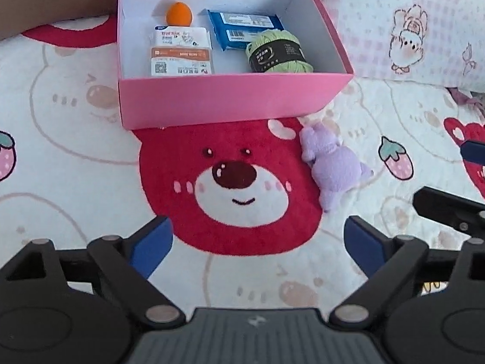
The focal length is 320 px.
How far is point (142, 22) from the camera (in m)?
0.46
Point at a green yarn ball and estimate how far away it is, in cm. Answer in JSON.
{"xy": [280, 54], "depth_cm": 42.2}
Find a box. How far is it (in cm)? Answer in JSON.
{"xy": [235, 103], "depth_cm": 38.9}
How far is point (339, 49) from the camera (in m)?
0.42
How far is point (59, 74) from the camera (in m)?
0.38
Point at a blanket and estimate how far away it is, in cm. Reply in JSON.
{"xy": [36, 121], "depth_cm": 34.0}
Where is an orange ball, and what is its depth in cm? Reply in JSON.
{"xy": [179, 14], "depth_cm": 43.8}
